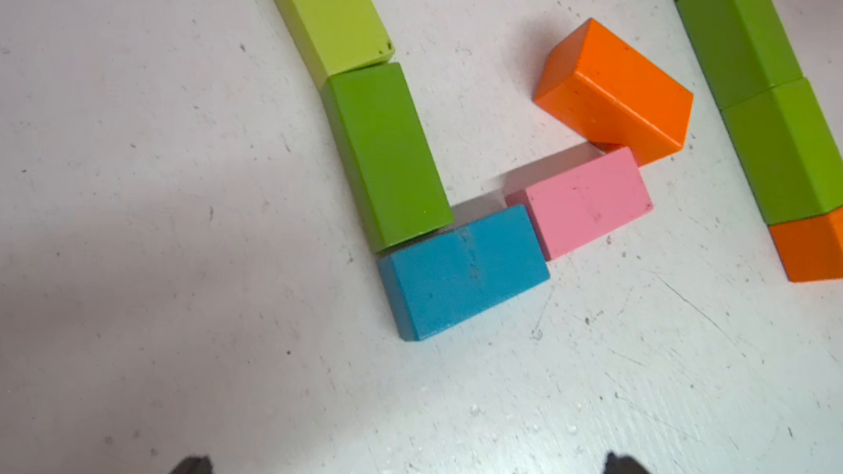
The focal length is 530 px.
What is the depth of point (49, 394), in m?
0.15
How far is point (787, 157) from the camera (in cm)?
25.7
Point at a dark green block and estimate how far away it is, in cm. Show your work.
Position in the image: (367, 95)
Opposite edges: (357, 70), (413, 237)
Size in the image = √((413 - 357)² + (237 - 70)²) = 176 px
Real size ≈ 6.0 cm
Depth = focal length · real size / size in the image = 530 · 6.0 / 176 = 18.1 cm
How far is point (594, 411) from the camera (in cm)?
20.9
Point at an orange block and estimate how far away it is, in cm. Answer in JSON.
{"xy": [601, 89], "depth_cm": 21.3}
